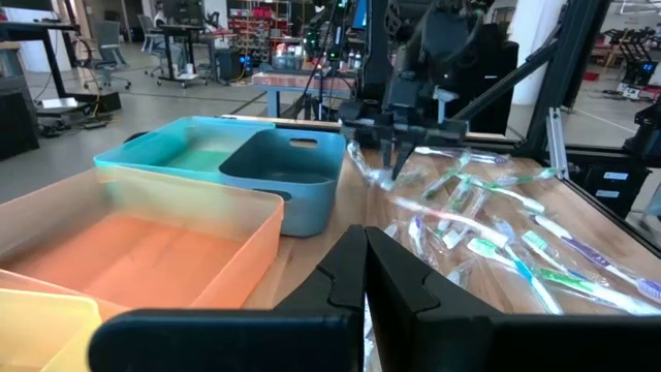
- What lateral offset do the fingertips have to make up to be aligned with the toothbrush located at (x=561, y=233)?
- Right 29.1 centimetres
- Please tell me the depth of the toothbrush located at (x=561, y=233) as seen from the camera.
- Around 43.8 centimetres
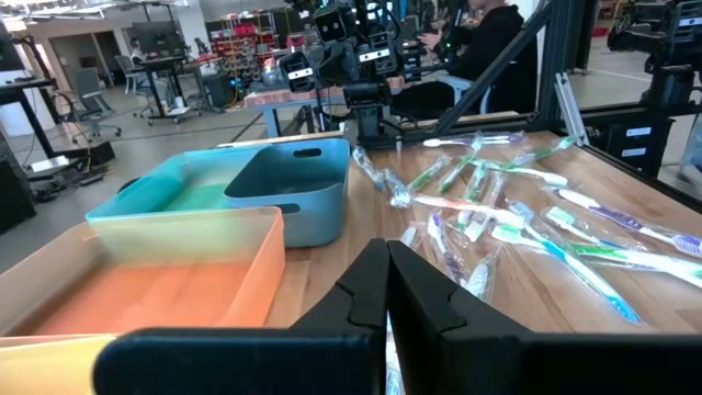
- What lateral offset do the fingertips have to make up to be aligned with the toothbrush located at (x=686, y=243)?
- Right 31.3 centimetres
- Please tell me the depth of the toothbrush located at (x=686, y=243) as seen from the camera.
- Around 34.2 centimetres
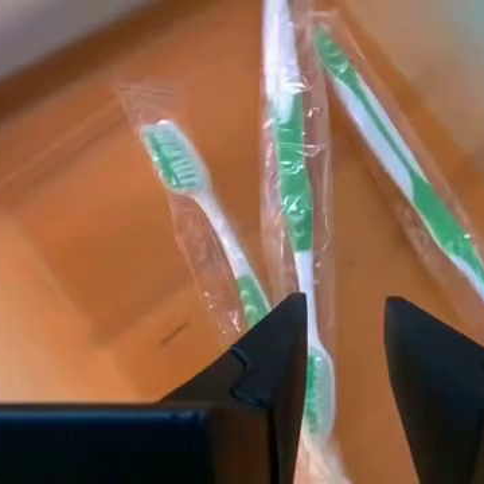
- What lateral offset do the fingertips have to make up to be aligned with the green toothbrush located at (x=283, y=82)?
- Left 1.9 centimetres
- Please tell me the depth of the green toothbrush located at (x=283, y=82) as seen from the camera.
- Around 16.9 centimetres
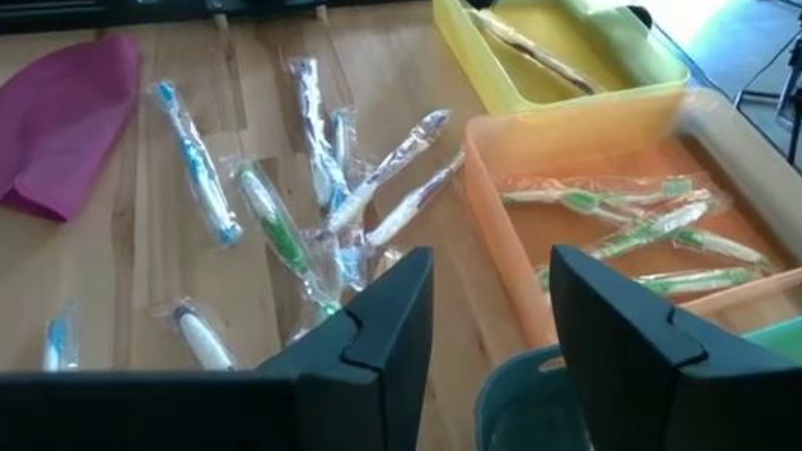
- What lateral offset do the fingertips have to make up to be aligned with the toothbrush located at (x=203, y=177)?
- Left 20.6 centimetres
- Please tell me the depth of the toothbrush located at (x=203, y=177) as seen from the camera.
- Around 38.0 centimetres
